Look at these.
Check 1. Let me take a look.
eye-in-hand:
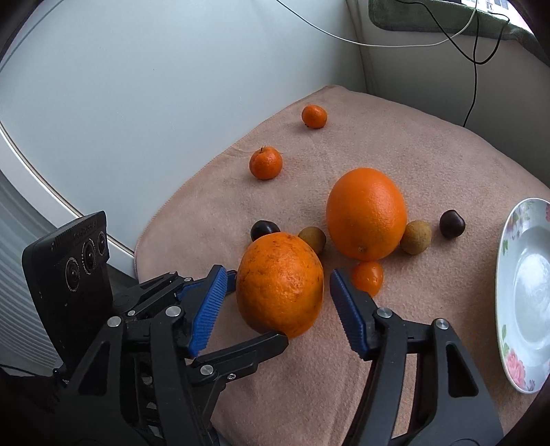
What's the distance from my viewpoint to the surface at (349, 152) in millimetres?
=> 236
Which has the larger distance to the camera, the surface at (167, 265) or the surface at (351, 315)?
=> surface at (167, 265)
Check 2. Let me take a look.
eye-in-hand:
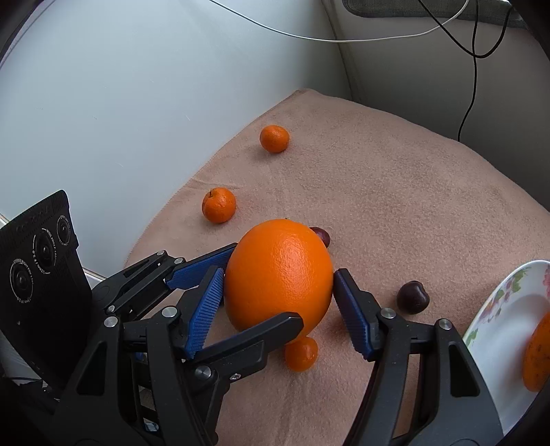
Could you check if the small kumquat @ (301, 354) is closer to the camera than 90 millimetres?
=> no
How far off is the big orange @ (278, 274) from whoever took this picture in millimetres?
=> 98
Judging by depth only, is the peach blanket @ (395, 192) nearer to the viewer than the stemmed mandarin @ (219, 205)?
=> yes
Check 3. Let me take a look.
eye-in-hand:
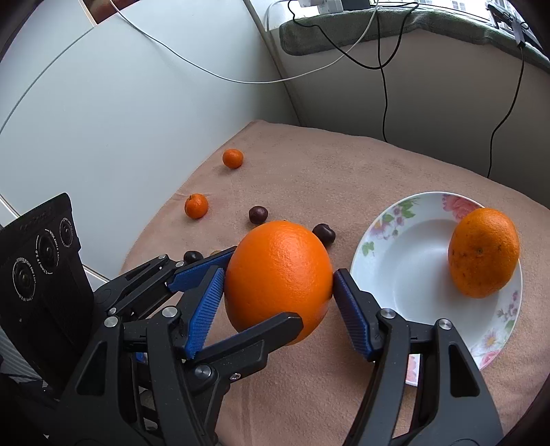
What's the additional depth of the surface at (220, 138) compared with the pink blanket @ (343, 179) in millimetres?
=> 158
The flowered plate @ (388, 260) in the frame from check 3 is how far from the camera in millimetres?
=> 172
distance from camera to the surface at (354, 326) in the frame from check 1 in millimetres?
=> 77
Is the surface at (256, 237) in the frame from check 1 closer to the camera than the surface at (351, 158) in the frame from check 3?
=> yes
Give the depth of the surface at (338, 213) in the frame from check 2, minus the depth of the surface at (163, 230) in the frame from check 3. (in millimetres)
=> -159
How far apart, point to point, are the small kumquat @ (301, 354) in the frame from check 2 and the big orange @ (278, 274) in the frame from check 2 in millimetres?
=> 74
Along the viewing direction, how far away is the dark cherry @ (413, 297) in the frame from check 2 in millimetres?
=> 114
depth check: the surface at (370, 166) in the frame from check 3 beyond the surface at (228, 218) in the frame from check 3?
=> no
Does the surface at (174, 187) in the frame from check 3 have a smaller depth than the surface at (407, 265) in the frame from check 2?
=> no
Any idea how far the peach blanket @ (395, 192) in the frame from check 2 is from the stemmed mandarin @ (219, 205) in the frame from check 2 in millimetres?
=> 179
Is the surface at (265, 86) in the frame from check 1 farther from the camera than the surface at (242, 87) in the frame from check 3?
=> no
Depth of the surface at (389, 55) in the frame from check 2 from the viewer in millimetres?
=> 244
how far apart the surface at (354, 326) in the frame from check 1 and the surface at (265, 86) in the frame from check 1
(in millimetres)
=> 339
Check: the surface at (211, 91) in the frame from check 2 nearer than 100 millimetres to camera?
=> no
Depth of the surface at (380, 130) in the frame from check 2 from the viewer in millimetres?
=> 214
